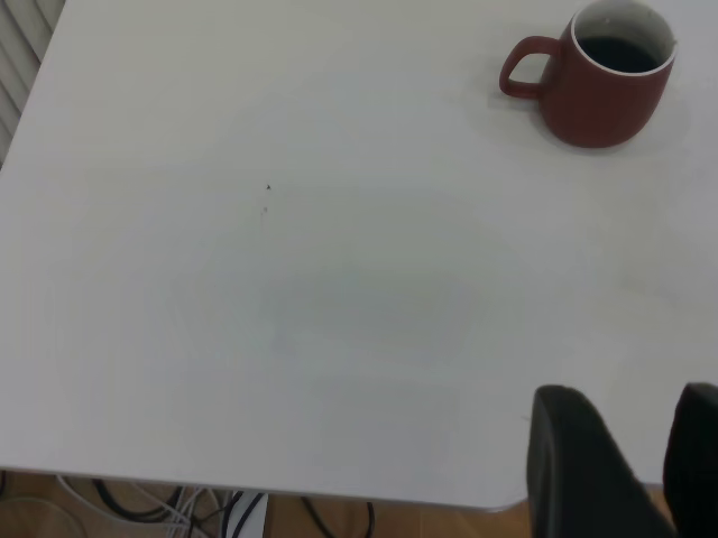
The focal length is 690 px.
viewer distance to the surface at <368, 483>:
45.4 cm
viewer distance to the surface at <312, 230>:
53.8 cm
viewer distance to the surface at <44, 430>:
46.8 cm
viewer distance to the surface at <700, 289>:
51.8 cm
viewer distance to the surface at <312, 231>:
53.8 cm
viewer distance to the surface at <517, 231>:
53.9 cm
